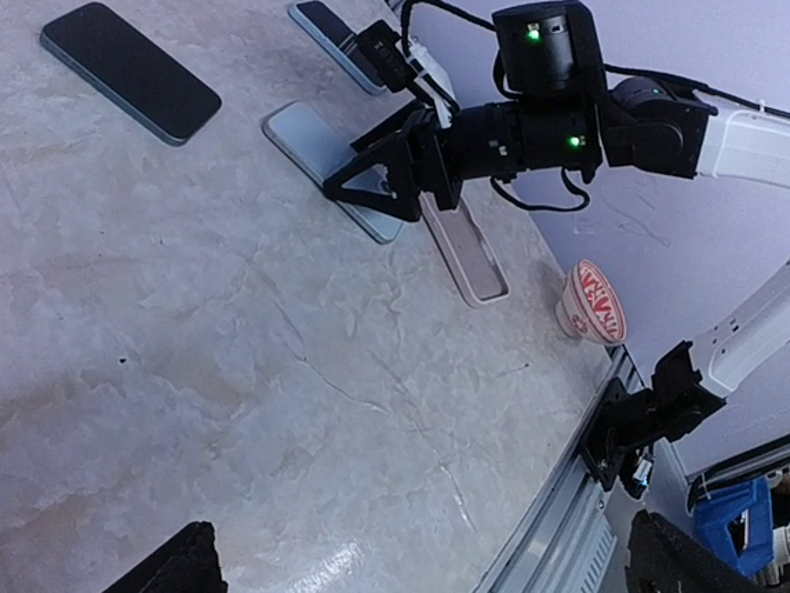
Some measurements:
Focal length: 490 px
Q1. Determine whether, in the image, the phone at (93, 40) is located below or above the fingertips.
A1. above

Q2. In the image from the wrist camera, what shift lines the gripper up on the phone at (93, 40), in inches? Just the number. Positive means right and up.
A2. [-9.1, 5.8]

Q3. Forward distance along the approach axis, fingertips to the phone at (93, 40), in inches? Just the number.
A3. 9.9

